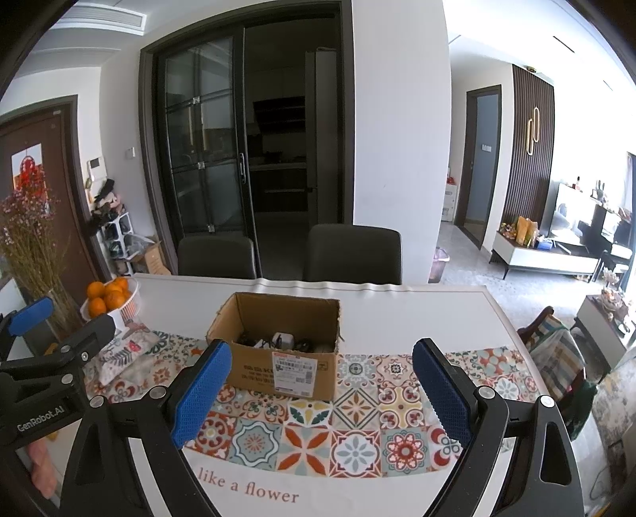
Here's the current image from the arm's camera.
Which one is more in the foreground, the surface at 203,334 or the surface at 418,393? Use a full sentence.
From the camera's viewpoint, the closer of the surface at 203,334 and the surface at 418,393 is the surface at 418,393.
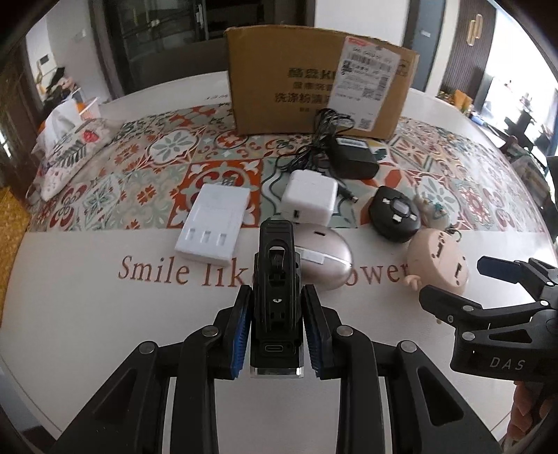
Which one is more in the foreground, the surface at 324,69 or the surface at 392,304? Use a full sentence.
From the camera's viewpoint, the closer of the surface at 324,69 and the surface at 392,304 is the surface at 392,304.
